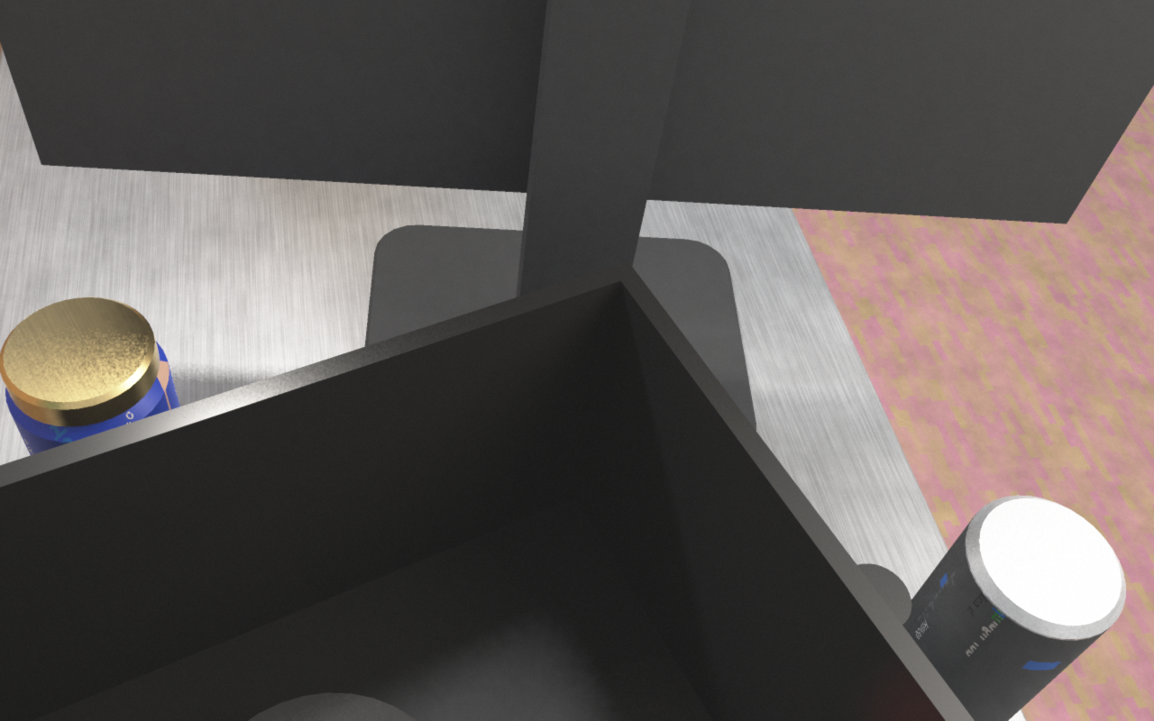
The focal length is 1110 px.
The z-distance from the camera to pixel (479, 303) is 0.65 m.
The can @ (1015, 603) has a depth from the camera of 0.44 m.
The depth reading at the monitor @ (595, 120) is 0.49 m.
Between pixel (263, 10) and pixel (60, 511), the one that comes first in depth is pixel (60, 511).
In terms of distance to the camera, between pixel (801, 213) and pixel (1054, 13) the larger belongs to pixel (801, 213).
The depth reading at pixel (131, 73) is 0.49 m.
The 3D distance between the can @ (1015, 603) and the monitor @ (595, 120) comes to 0.26 m.
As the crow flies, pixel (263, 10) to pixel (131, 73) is 0.07 m.
